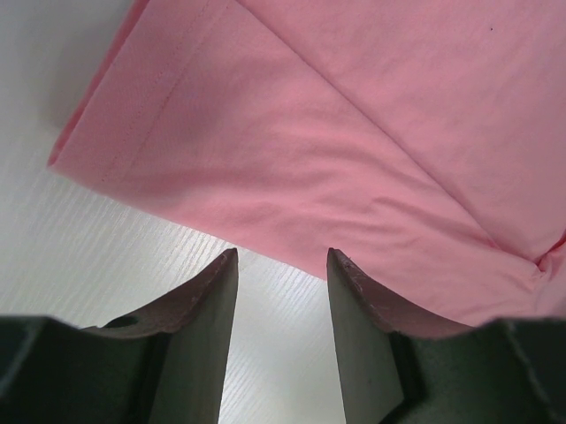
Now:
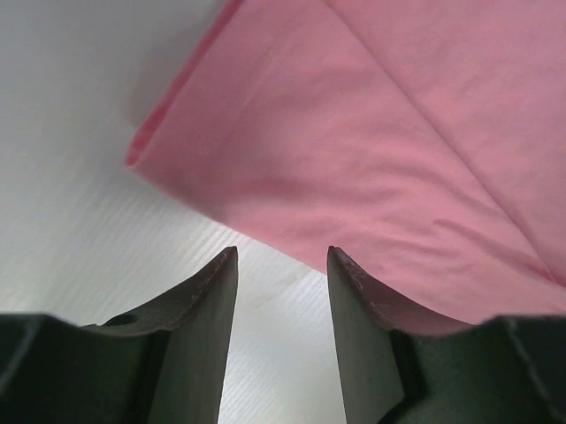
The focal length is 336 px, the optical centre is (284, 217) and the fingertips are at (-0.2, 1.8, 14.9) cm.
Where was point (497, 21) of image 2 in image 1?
[407, 5]
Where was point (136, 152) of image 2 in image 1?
[58, 152]
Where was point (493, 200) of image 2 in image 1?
[427, 176]
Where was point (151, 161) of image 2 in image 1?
[71, 159]
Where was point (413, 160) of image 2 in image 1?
[343, 142]
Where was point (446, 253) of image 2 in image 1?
[389, 230]
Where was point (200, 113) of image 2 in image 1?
[118, 110]
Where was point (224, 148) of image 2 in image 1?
[148, 143]
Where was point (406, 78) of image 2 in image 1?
[325, 64]
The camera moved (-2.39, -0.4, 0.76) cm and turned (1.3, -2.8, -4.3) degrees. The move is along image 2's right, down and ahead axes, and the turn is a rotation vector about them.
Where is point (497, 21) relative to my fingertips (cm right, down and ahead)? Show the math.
Match in image 1: (407, 5)
Lens distortion: small
Without the rotation = (407, 5) rotated by (-1.3, 2.8, 4.3) degrees = (440, 22)
Shift in x = 440 - 497 = -57 px
Pixels from centre = 440 - 284 = 156 px
Depth = (focal length × move right - pixels from centre × move ahead) / shift = (336 × (-2.39) - 156 × 0.76) / (-57) = (-803.04 - 118.56) / (-57) = -921.6 / (-57) = 16.2 cm
Right of the camera ≈ 10.6 cm
Down from the camera ≈ -9.7 cm
From the fingertips = (right, down, depth) - fingertips = (10.6, -9.7, 16.2) - (-0.2, 1.8, 14.9) = (10.8, -11.5, 1.3) cm
Between the fingers? no
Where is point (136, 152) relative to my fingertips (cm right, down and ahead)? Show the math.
Match in image 1: (58, 152)
Lens distortion: small
Without the rotation = (58, 152) rotated by (-1.3, 2.8, 4.3) degrees = (87, 146)
Shift in x = 87 - 136 = -49 px
Pixels from centre = 87 - 284 = -197 px
Depth = (focal length × move right - pixels from centre × move ahead) / shift = (336 × (-2.39) - (-197) × 0.76) / (-49) = (-803.04 - (-149.72)) / (-49) = -653.32 / (-49) = 13.3 cm
Right of the camera = (x - centre x) × depth / focal length = (136 - 284) × 13.3 / 336 = -5.9 cm
Down from the camera = (y - centre y) × depth / focal length = (152 - 217) × 13.3 / 336 = -2.6 cm
From the fingertips = (right, down, depth) - fingertips = (-5.9, -2.6, 13.3) - (-0.2, 1.8, 14.9) = (-5.7, -4.4, -1.6) cm
Between the fingers? no
